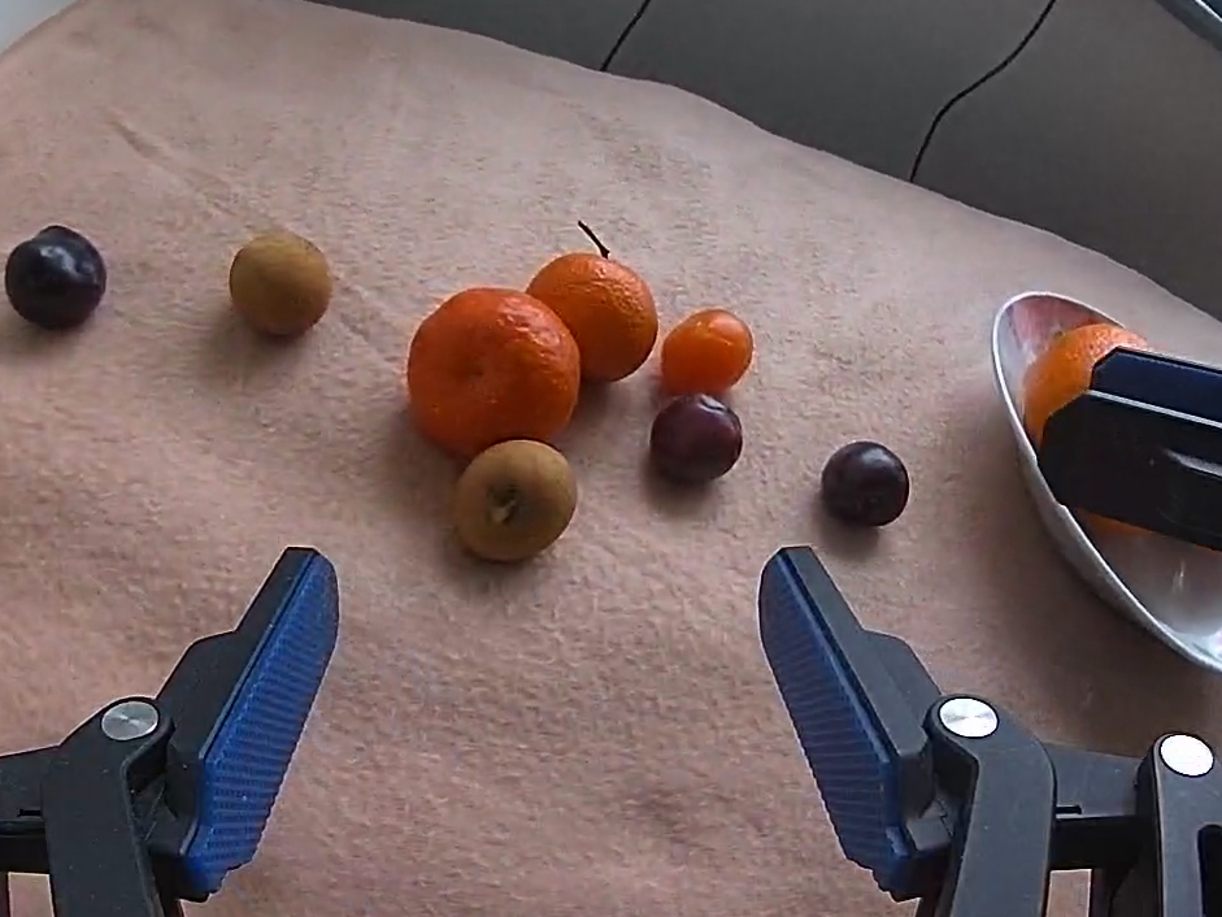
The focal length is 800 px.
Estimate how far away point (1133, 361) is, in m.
0.17
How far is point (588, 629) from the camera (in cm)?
16.5
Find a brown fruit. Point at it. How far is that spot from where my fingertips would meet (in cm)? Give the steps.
Where the fingertips would meet: pixel (547, 560), depth ≈ 13.1 cm
Brown fruit: pixel (514, 500), depth ≈ 16.5 cm
Ahead = object depth − fingertip depth = 16.5 − 13.1 = 3.4 cm
Right of the fingertips ≈ -0.7 cm
Down from the fingertips ≈ -0.4 cm
Distance = √(ahead² + right² + down²) = √(3.4² + (-0.7)² + (-0.4)²) = 3.5 cm
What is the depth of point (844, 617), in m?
0.10
